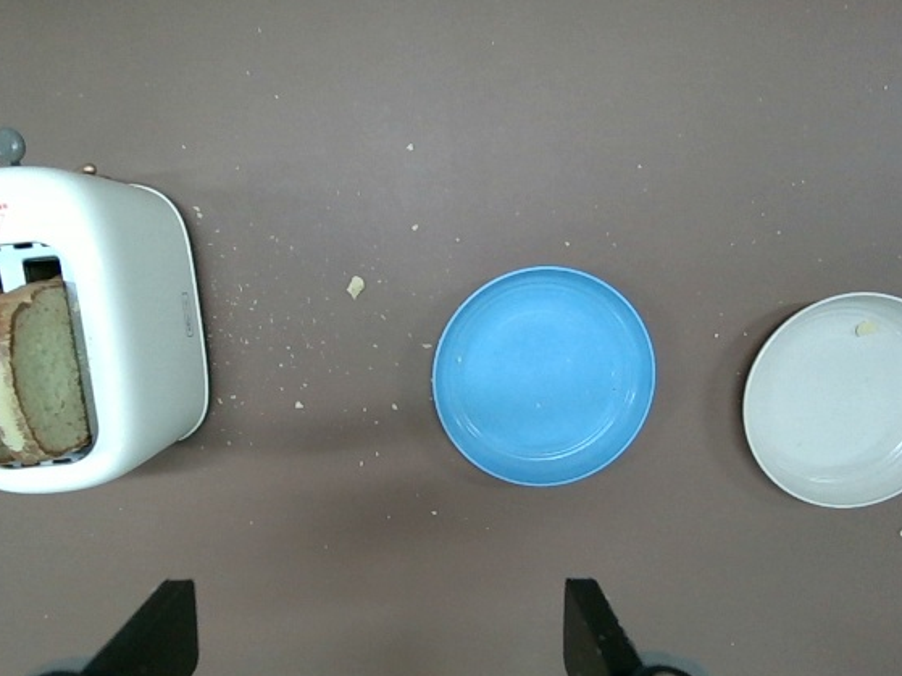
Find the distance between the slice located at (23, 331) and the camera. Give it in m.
0.363 m
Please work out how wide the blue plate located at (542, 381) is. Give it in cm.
19.8 cm
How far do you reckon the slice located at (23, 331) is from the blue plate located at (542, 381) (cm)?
40.7 cm
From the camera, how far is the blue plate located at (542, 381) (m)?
0.576 m
